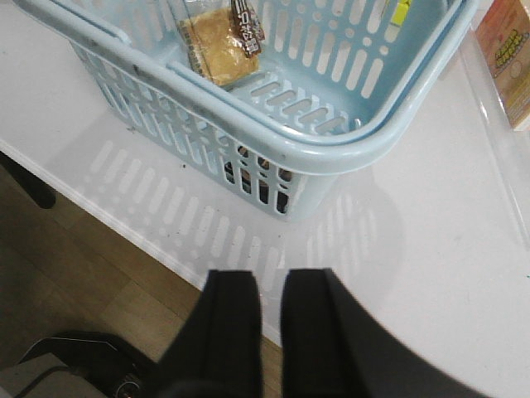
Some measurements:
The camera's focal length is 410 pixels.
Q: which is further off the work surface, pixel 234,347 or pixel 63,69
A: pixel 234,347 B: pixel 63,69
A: A: pixel 234,347
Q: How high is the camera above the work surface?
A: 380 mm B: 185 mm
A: A: 380 mm
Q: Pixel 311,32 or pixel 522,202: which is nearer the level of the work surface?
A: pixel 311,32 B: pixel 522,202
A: B: pixel 522,202
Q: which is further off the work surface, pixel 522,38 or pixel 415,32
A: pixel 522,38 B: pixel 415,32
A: B: pixel 415,32
